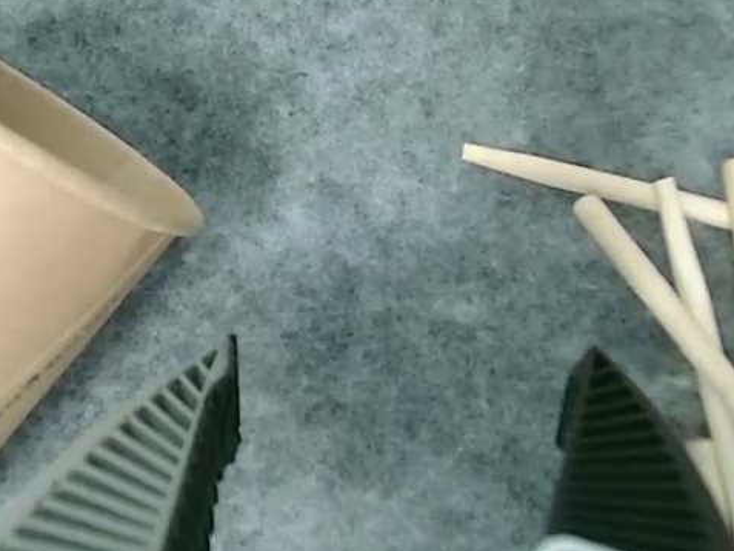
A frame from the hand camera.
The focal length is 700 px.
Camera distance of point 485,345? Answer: 15.4 cm
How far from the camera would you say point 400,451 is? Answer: 15.1 cm
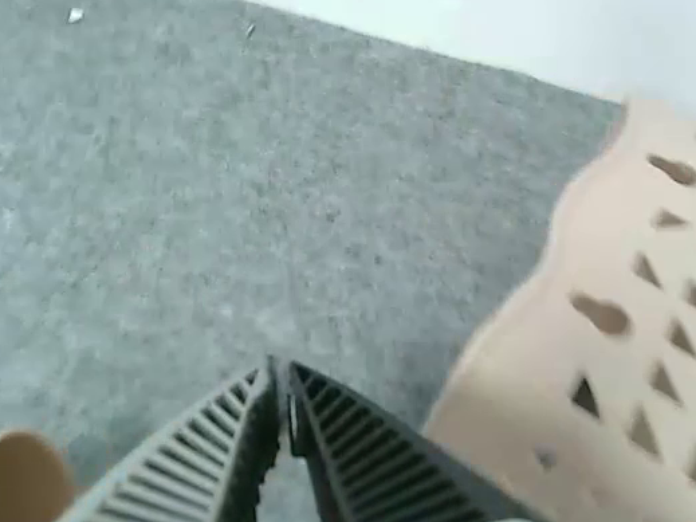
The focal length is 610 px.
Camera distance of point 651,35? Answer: 28.9 cm
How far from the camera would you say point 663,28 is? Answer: 28.5 cm
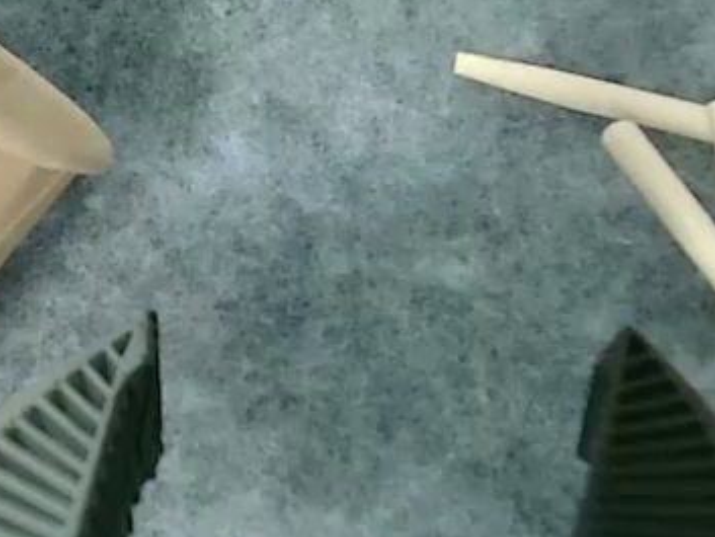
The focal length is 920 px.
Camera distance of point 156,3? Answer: 15.9 cm
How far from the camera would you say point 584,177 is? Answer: 15.7 cm
